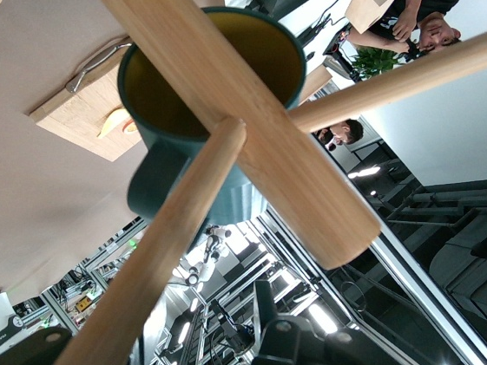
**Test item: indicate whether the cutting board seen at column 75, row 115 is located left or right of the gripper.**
Left.

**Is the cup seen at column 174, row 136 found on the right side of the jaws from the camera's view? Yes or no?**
No.

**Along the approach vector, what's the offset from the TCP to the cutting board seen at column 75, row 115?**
13.1in.

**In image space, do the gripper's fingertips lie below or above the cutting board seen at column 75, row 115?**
Below.

